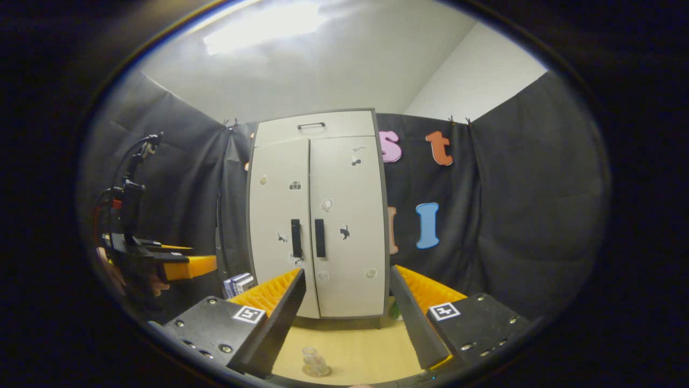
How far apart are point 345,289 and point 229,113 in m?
2.968

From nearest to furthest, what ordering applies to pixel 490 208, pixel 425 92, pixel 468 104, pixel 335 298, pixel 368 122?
1. pixel 335 298
2. pixel 368 122
3. pixel 490 208
4. pixel 468 104
5. pixel 425 92

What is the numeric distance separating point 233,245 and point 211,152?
60.6 centimetres

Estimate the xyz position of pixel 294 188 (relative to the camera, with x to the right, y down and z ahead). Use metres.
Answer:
(-0.178, -0.039, 0.583)

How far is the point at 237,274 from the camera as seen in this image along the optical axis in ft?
2.413

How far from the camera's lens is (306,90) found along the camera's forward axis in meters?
1.879

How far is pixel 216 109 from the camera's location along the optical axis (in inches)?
67.97

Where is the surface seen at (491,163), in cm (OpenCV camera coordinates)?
(101.3, -27.2, 85.3)

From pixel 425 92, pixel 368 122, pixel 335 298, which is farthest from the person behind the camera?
pixel 425 92

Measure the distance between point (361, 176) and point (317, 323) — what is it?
80.7 centimetres

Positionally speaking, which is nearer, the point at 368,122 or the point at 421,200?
the point at 368,122

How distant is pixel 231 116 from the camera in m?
2.039

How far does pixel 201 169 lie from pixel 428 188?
1.329 metres

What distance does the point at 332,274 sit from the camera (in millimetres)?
545

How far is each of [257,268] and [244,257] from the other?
1.070ft

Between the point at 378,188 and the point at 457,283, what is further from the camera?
the point at 457,283

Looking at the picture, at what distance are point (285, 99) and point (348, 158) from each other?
216.8cm

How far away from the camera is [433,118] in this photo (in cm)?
107.6

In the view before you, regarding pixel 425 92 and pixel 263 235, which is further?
pixel 425 92

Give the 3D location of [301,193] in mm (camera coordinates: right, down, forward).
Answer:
(-152, -20, 579)

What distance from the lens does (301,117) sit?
663 millimetres

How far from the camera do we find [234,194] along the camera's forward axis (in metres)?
0.809

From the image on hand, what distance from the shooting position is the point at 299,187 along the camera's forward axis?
58.3 centimetres
